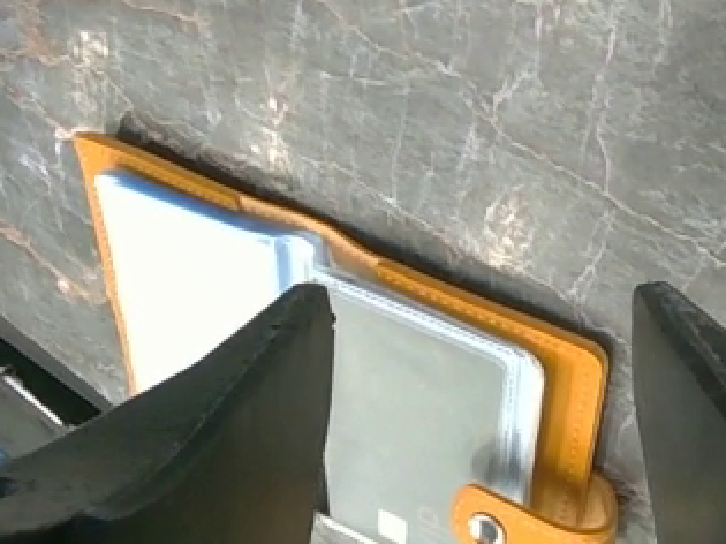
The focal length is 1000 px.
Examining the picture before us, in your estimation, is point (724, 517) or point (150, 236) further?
point (150, 236)

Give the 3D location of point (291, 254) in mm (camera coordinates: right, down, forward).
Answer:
(-17, -5, 249)

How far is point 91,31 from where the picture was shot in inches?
10.48

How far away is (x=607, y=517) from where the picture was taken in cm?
22.4

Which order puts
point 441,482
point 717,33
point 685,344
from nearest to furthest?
point 685,344, point 717,33, point 441,482

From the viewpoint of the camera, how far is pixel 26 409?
1.368 feet

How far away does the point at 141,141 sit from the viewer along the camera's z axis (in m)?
0.28

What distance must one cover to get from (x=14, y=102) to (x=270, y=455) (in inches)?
9.07

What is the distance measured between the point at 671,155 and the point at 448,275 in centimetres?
6.8

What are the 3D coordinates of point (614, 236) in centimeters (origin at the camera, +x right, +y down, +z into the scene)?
(5.1, -0.7, 19.5)

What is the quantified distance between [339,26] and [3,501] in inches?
6.06

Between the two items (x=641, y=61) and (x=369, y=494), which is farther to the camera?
(x=369, y=494)

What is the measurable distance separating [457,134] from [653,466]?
9.8 centimetres

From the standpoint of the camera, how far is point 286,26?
0.22 m

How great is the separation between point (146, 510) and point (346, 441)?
0.639 feet

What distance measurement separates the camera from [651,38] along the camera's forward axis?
0.17m

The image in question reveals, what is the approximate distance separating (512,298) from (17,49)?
16.4cm

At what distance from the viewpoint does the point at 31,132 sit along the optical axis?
0.31m

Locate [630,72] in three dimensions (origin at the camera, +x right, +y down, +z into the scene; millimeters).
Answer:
(48, -36, 174)

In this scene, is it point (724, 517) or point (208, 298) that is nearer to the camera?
point (724, 517)

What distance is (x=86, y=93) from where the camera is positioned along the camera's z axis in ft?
0.92

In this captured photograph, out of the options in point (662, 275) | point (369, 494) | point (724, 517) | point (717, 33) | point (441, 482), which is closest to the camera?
point (724, 517)

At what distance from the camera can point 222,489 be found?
9.1cm
